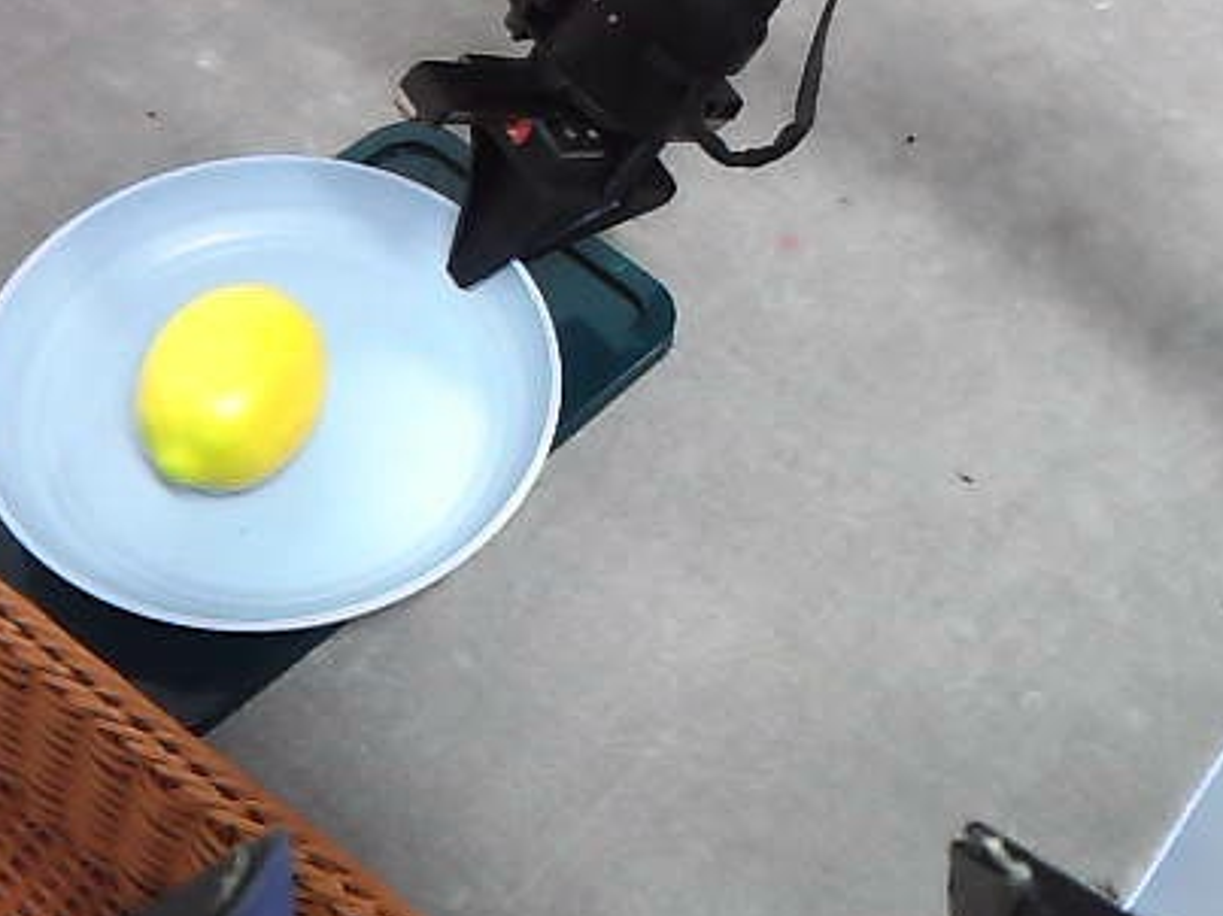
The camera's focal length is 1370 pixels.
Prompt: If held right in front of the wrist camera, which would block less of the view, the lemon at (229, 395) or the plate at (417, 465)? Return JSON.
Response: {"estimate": "the lemon"}

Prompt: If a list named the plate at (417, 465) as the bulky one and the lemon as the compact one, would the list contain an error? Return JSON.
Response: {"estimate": "no"}

